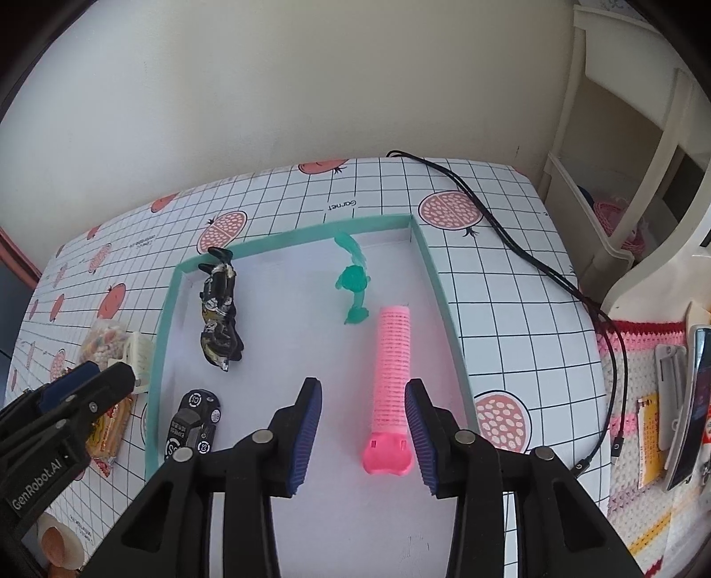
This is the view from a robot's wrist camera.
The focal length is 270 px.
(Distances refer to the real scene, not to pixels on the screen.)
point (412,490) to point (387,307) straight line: 122 mm
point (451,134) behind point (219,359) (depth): 160 mm
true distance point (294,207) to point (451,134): 269 mm
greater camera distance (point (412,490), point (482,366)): Point (482,366)
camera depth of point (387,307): 183 mm
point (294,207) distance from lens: 286 mm
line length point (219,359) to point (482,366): 190 mm
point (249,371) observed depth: 195 mm
